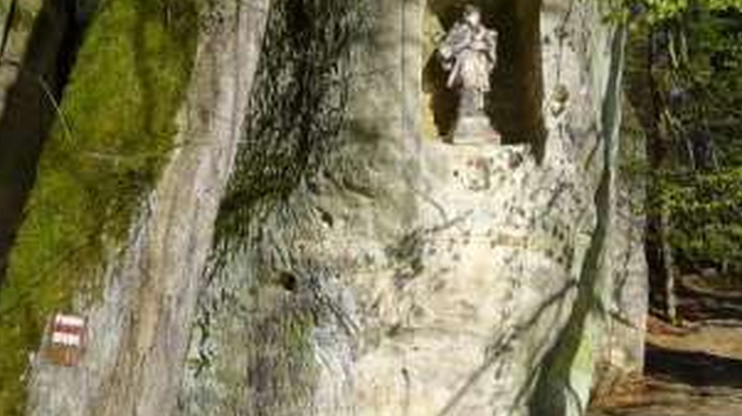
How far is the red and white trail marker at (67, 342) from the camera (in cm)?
449.6
